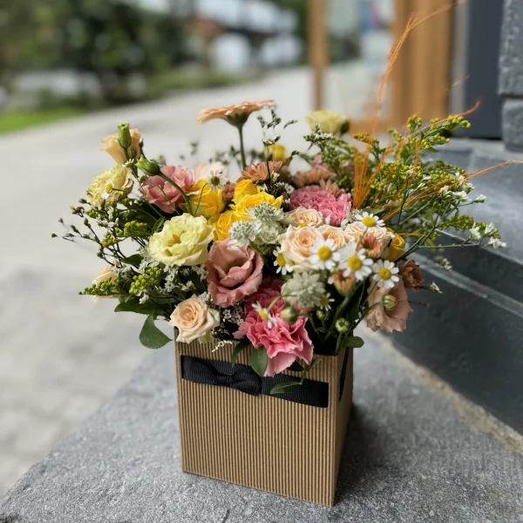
Q1. Is the gap between the camera and the spot at pixel <283, 395> smaller than 1.4m?
1) Yes
2) No
A1. 1

Q2. Is the gap between the camera and the black ribbon bow smaller than 0.5m?
1) No
2) Yes
A2. 1

Q3. Is the gap between the camera and the peach gerbera daisy smaller than 0.9m?
1) No
2) Yes
A3. 2

